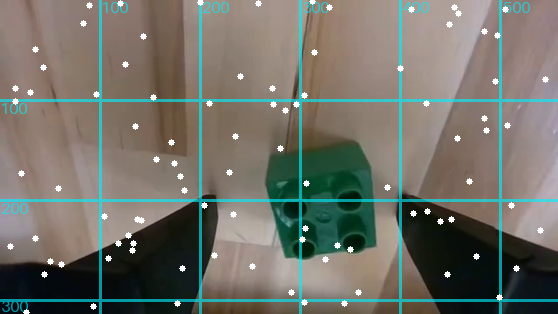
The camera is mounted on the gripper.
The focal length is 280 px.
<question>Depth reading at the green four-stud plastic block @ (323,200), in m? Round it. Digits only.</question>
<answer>0.09</answer>
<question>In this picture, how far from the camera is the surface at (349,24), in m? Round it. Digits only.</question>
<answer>0.08</answer>
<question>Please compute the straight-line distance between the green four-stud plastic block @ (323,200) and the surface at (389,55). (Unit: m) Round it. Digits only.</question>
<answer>0.05</answer>
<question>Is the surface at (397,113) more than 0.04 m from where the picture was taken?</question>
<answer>yes</answer>
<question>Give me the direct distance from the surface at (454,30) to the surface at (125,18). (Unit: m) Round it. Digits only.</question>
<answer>0.10</answer>
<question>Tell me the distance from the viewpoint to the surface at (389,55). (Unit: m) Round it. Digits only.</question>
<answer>0.08</answer>
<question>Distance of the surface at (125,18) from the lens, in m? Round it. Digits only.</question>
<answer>0.08</answer>
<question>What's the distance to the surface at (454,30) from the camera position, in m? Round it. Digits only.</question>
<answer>0.08</answer>
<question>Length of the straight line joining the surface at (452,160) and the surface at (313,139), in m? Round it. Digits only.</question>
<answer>0.05</answer>
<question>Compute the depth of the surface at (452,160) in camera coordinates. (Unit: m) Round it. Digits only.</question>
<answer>0.10</answer>
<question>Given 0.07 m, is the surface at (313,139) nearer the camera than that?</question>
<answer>no</answer>
